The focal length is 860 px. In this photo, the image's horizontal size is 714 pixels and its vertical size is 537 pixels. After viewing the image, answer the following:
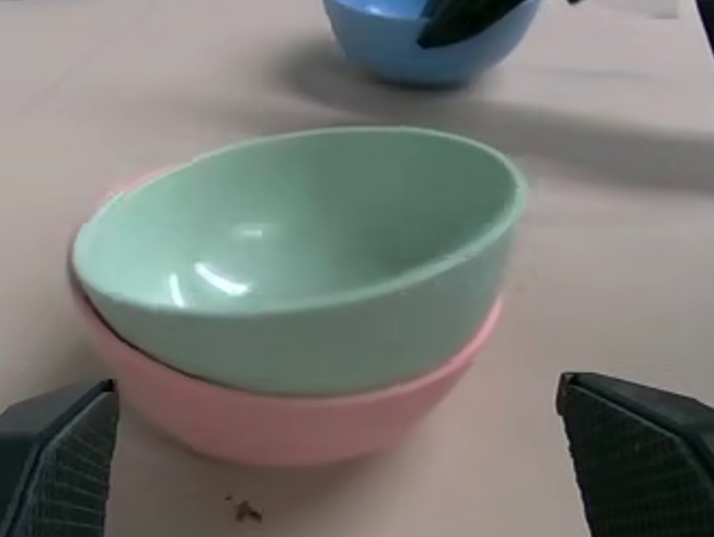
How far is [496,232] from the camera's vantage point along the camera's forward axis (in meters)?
0.233

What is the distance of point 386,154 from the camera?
0.310 meters

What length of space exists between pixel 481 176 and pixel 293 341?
0.345 feet

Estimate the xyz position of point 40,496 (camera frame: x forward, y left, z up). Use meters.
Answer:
(0.068, 0.026, -0.019)

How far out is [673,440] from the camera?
78 millimetres

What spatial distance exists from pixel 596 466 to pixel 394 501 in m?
0.166

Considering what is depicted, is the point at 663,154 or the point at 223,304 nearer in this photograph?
the point at 223,304

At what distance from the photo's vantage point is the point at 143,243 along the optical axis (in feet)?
0.926

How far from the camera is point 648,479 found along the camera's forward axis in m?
0.083

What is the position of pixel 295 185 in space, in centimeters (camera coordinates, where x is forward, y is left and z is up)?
(31.6, 2.3, 3.0)

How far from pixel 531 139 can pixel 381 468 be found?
0.247 metres

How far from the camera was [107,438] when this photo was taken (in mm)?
93

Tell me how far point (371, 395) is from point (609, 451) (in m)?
0.133

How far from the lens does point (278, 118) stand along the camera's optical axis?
0.480 metres

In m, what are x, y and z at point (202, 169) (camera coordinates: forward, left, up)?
(0.304, 0.056, 0.035)

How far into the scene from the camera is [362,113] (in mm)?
484

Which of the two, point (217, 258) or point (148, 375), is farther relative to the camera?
point (217, 258)

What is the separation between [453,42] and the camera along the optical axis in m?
0.475

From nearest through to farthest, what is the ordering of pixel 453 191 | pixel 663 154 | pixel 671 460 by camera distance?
pixel 671 460 → pixel 453 191 → pixel 663 154

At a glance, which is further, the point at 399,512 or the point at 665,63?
the point at 665,63

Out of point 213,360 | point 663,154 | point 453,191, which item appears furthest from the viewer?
point 663,154

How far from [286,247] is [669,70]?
0.330 metres

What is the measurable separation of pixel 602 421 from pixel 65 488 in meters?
0.057
